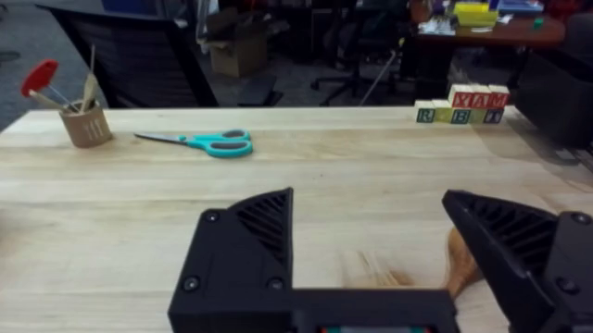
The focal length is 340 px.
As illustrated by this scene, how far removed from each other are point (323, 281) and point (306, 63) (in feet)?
10.84

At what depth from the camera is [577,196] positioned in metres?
0.45

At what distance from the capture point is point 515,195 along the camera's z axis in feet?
1.47

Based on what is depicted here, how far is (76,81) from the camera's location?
2747mm

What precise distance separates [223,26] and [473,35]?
2.11m

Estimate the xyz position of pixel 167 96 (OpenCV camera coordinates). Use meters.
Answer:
(-0.375, -0.217, 1.000)

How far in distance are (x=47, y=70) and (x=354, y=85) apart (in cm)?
240.6

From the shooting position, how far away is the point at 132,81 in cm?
100.8

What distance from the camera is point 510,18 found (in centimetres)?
166.6

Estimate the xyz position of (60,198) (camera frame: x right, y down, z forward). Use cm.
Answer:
(-30.8, 3.8, 44.5)

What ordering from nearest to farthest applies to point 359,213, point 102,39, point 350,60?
1. point 359,213
2. point 102,39
3. point 350,60

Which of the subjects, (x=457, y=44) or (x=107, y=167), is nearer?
(x=107, y=167)

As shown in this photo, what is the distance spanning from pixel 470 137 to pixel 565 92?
144 mm

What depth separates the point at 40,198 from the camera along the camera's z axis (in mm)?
445

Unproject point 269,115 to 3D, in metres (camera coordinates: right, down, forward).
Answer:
(-0.047, -0.104, 0.641)

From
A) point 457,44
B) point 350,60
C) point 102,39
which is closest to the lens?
point 102,39

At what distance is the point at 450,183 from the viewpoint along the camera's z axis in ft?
1.54

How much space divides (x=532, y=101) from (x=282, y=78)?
273.2cm

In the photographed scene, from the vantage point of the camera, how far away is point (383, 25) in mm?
2185

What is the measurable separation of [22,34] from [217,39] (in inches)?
102.14

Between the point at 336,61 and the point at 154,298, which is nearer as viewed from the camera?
the point at 154,298

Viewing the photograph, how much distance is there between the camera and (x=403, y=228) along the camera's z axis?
1.318 feet

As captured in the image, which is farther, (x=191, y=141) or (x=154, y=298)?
(x=191, y=141)
